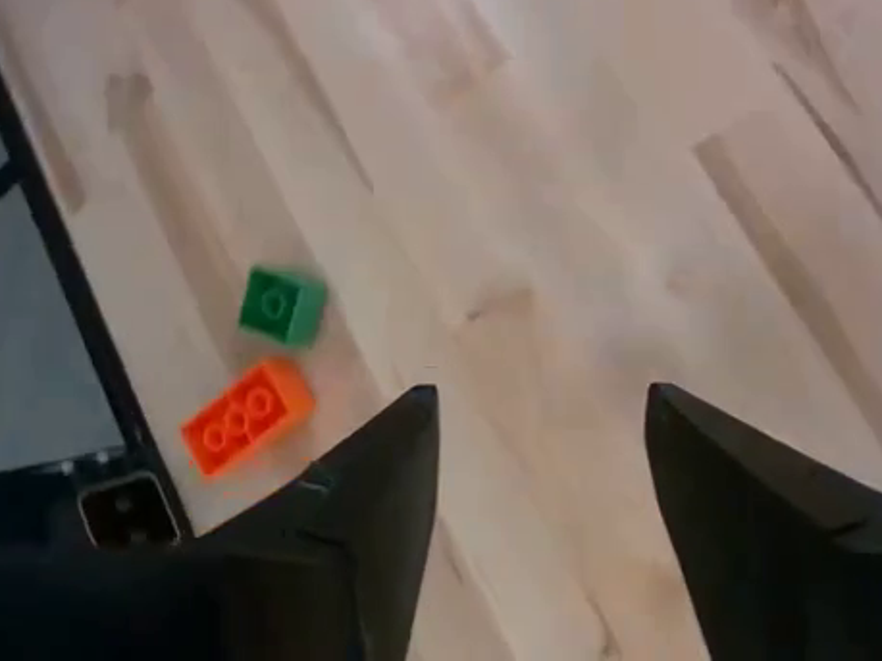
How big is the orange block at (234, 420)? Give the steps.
Physical size ~ 6.9 cm
Edges: (189, 449), (301, 379)
Apparent size = sqrt((301 - 189)**2 + (449 - 379)**2) = 132 px
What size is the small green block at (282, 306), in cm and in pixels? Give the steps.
Physical size ~ 3.7 cm
Edges: (246, 297), (320, 316)
Apparent size = sqrt((320 - 246)**2 + (316 - 297)**2) = 76 px
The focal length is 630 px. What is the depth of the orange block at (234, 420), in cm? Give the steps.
Depth = focal length * physical size / apparent size = 630 * 6.9 / 132 = 32.9 cm
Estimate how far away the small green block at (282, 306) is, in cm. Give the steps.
Depth = focal length * physical size / apparent size = 630 * 3.7 / 76 = 30.7 cm
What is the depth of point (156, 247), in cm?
35.4
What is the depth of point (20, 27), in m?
0.40
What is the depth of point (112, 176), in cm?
36.6
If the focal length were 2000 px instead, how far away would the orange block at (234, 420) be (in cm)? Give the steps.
Depth = focal length * physical size / apparent size = 2000 * 6.9 / 132 = 104.5 cm
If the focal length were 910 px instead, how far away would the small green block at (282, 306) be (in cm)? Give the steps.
Depth = focal length * physical size / apparent size = 910 * 3.7 / 76 = 44.3 cm
